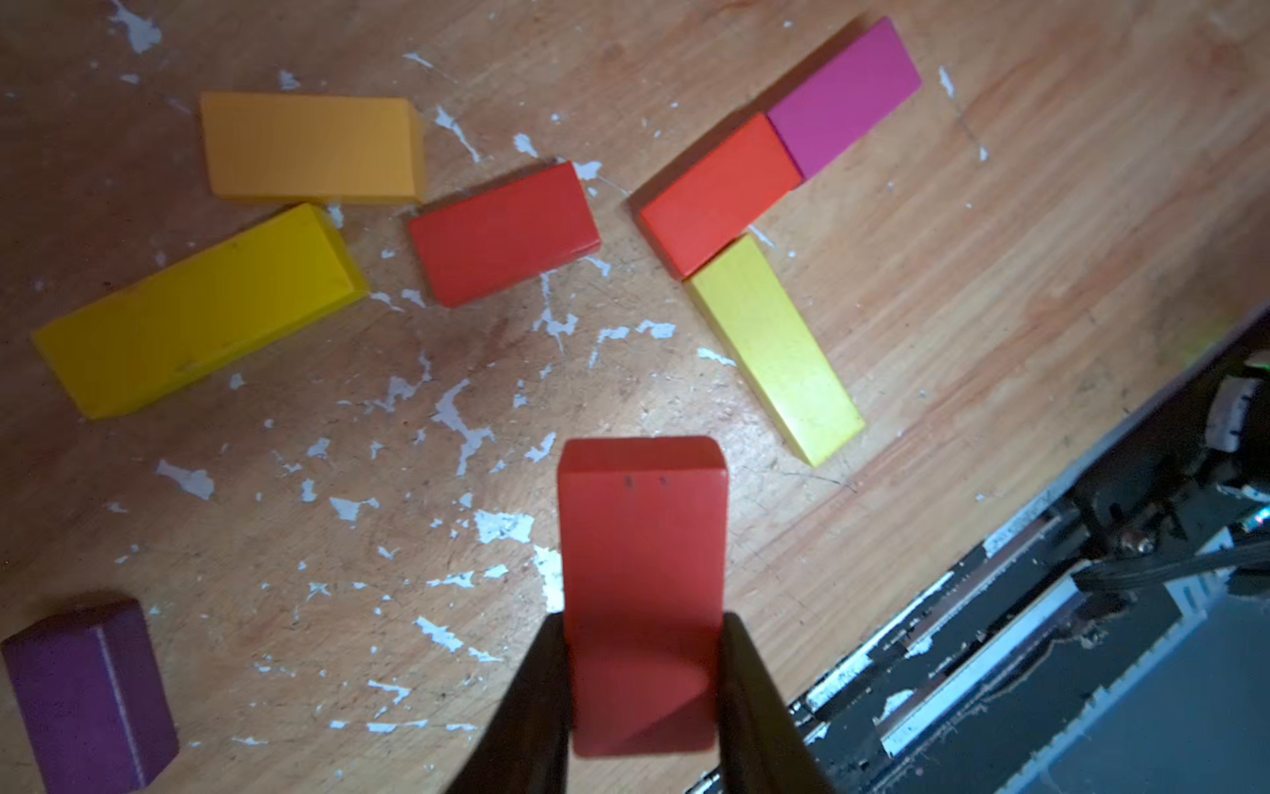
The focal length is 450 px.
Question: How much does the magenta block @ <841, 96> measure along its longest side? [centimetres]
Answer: Best guess, 6.0 cm.

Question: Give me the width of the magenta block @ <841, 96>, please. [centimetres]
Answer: Around 2.8 cm across.

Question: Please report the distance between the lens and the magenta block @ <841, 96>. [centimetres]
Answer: Approximately 16.8 cm.

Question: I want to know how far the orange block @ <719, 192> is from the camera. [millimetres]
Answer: 165 mm.

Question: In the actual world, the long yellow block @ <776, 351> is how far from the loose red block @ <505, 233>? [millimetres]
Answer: About 108 mm, straight-line.

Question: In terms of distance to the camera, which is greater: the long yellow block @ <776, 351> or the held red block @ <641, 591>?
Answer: Farther: the long yellow block

